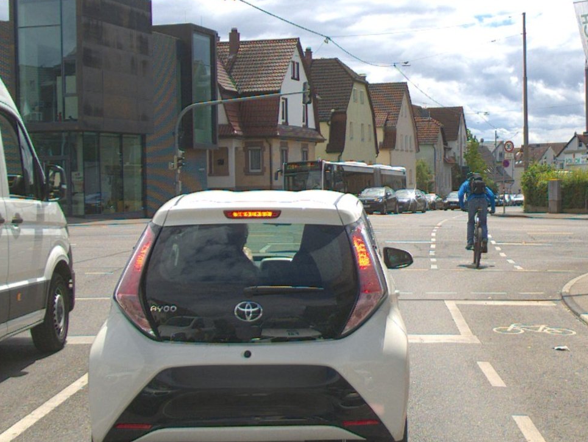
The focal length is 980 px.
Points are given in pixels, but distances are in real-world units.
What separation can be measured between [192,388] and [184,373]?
79 millimetres

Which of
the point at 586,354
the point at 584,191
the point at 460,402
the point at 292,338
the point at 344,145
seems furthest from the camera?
the point at 344,145

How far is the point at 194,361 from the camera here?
4.82m

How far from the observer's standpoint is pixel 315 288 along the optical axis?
16.0 feet

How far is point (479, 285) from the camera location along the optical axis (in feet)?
50.1

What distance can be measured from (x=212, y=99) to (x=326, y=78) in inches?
981

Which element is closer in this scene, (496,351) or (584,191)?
(496,351)

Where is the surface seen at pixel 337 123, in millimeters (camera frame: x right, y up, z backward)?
(3285, 7123, -75302)

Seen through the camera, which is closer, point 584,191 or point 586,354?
point 586,354

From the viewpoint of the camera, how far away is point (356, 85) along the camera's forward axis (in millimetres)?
78193

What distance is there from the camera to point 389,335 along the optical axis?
484cm

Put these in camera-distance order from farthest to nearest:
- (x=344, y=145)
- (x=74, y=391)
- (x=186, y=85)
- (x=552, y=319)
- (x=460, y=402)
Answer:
(x=344, y=145), (x=186, y=85), (x=552, y=319), (x=74, y=391), (x=460, y=402)

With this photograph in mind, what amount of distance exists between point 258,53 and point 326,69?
14.4m

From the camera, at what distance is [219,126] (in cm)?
6176

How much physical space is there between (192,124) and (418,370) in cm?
4807

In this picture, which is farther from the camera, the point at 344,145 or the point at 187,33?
the point at 344,145

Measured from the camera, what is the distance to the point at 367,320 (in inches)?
194

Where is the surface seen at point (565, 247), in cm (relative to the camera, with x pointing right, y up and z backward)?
(703, -66, -2502)

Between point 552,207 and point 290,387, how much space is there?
4490 centimetres

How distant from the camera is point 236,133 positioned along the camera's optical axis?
200ft

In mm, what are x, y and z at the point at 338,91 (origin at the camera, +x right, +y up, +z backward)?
(3442, 9651, -76798)

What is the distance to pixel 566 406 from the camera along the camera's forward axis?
693cm

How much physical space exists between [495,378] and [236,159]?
55.8 metres
